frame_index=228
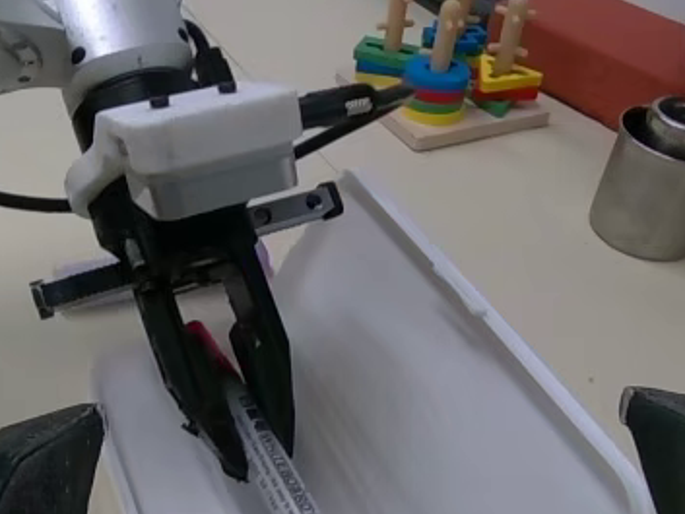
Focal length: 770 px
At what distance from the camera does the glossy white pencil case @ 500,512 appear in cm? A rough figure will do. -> 25 cm
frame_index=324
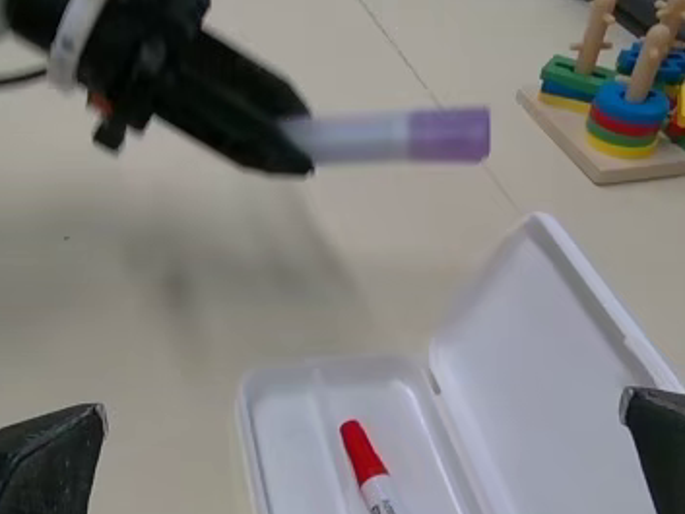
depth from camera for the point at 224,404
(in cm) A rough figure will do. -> 35 cm
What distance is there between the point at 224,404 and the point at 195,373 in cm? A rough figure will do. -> 2 cm
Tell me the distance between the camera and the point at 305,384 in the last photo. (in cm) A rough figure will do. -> 36 cm
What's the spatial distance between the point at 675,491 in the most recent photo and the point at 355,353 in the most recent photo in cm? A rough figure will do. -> 29 cm
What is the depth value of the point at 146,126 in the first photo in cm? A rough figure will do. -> 20 cm
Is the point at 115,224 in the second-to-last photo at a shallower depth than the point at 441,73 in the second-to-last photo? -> yes
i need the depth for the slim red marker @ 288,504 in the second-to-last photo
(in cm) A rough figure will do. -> 26 cm
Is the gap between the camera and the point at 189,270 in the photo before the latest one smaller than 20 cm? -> no
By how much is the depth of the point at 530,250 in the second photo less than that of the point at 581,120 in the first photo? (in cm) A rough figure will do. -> 32 cm
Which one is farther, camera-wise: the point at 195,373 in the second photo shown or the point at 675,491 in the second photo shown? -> the point at 195,373 in the second photo shown
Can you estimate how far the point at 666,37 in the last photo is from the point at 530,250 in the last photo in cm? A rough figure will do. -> 27 cm
